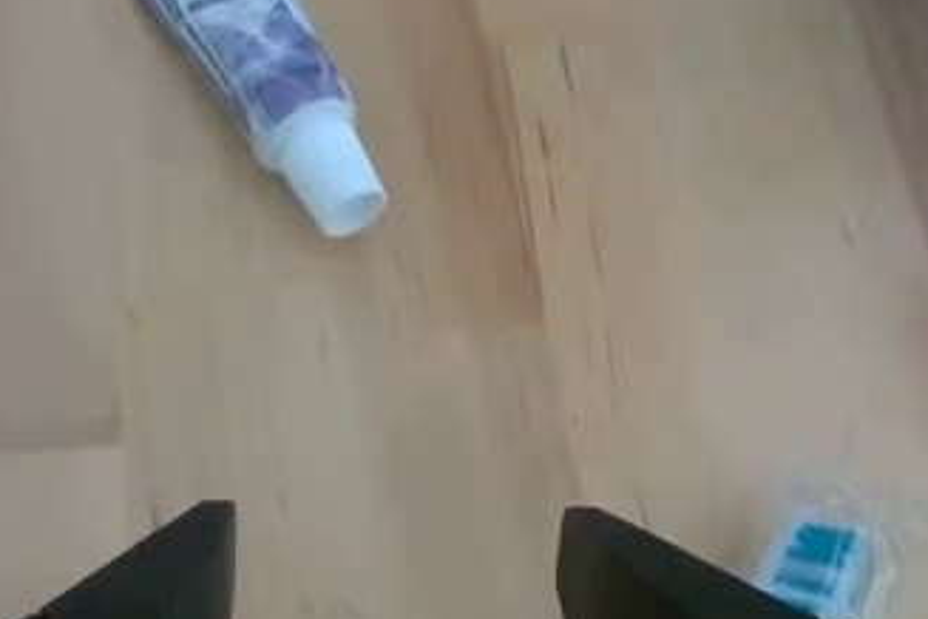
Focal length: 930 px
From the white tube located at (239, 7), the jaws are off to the right as seen in the photo.
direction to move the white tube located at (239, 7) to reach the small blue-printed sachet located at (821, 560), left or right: right
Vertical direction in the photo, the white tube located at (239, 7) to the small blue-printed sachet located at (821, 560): down.
